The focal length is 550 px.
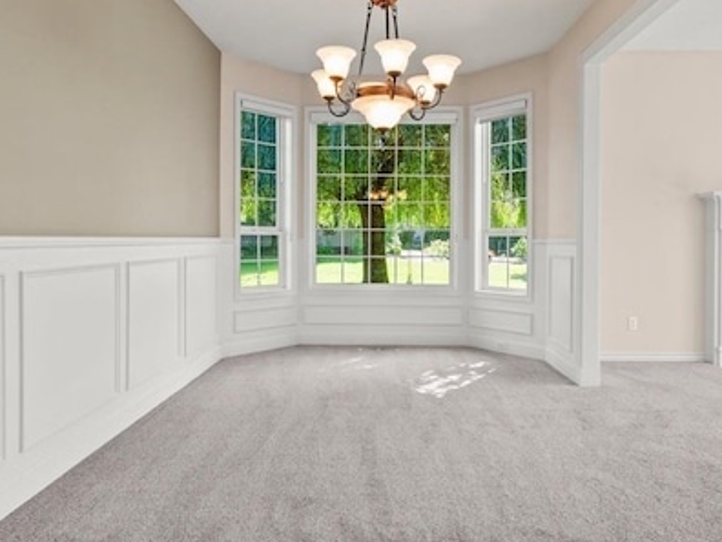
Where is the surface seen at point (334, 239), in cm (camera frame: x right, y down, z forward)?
(-27, -34, 586)

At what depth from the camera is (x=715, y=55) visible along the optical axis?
4.82m

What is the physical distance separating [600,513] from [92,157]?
2961 mm

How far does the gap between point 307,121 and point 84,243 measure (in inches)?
131

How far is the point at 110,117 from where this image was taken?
318 centimetres

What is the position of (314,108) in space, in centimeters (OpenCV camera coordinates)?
(-47, -168, 567)

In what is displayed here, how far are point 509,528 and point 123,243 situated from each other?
8.23 ft

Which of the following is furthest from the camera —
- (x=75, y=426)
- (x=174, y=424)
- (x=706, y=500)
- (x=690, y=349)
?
(x=690, y=349)

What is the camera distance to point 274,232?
5.61m

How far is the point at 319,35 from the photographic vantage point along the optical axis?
4.51 metres

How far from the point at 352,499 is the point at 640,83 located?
453 cm

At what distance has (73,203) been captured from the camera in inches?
112

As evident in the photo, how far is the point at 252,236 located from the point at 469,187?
2239 mm

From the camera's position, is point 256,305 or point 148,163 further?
point 256,305

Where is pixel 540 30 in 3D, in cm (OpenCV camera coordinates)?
(146, -196, 434)

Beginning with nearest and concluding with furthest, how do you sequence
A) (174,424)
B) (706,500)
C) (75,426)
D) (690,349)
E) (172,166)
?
(706,500)
(75,426)
(174,424)
(172,166)
(690,349)

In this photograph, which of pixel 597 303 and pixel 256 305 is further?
pixel 256 305

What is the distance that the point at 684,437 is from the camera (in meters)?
3.06

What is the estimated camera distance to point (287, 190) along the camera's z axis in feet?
18.6

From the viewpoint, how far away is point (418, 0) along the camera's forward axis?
380 centimetres

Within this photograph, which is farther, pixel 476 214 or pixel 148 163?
pixel 476 214

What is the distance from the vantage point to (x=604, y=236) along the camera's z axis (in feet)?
16.4

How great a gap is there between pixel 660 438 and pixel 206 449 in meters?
2.45
